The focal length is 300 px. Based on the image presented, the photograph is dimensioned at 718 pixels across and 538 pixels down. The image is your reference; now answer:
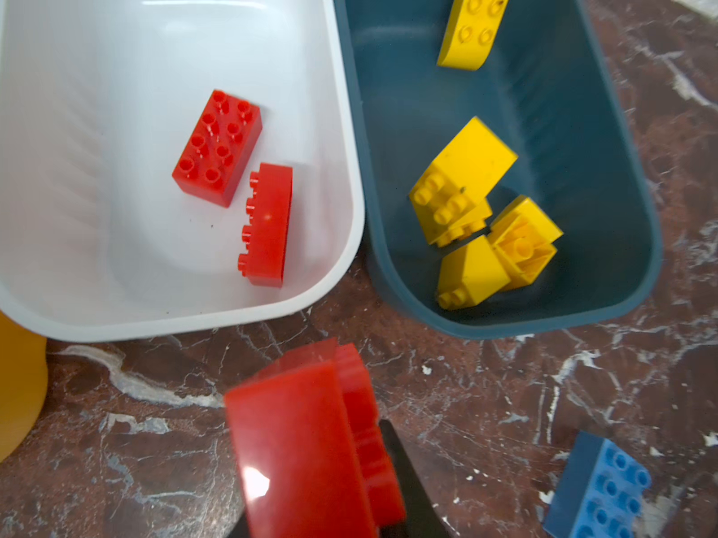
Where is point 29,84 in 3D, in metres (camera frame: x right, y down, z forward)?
(-0.164, -0.086, 0.138)

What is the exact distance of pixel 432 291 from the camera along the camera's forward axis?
0.694 ft

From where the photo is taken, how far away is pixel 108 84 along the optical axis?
192 millimetres

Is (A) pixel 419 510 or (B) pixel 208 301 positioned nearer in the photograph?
(A) pixel 419 510

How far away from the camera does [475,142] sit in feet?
0.546

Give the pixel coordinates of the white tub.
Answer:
(165, 321)

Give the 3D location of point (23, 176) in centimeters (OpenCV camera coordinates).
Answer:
(-15.5, -4.0, 12.8)

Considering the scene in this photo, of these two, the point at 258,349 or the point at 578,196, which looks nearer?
the point at 258,349

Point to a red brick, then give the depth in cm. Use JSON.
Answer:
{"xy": [296, 419], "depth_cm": 4.8}

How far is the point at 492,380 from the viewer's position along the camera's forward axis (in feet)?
0.694

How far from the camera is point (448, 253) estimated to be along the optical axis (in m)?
0.220

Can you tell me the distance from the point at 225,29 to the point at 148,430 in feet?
0.856

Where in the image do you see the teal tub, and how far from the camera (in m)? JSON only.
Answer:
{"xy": [515, 328], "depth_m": 0.148}

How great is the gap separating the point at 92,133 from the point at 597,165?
1.060 ft

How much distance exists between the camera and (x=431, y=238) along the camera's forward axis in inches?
8.32

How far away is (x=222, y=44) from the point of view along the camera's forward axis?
0.217 metres

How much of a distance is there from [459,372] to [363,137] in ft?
0.502

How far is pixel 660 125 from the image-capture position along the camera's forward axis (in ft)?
0.965

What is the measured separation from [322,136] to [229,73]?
0.096 meters

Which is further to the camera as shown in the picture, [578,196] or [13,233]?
[578,196]
